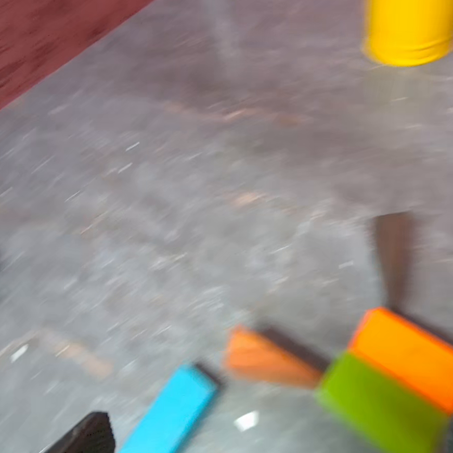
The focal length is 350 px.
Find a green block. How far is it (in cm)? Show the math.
Pixel: (389, 415)
Edges: (365, 437), (402, 385)
Span in pixels = sqrt((402 - 365)^2 + (437 - 385)^2) = 64 px
Physical span: about 3.2 cm
Distance = focal length * physical span / span in pixels = 350 * 3.2 / 64 = 17.5 cm
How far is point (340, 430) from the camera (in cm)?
20.9
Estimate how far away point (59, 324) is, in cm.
28.2
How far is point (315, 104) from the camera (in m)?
0.36
